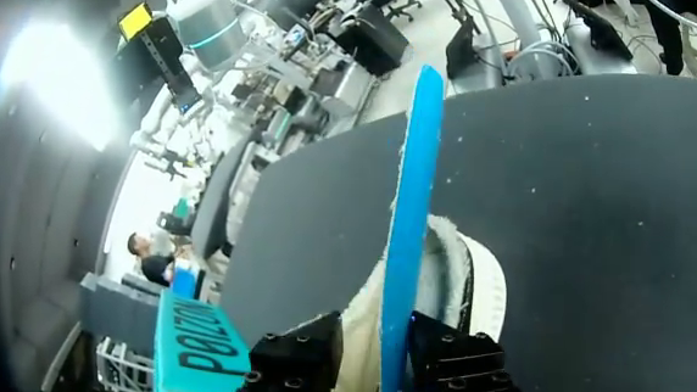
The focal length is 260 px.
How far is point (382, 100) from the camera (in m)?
1.785
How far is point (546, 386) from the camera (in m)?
0.103
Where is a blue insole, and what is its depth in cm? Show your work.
Location: (399, 255)
Edges: (386, 263), (421, 267)
Span in the image = sqrt((421 - 386)^2 + (267 - 263)^2) = 35 px
Actual span: about 1.4 cm
Distance from the camera = focal length * actual span / span in the image = 260 * 1.4 / 35 = 10.4 cm
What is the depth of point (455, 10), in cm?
82.7
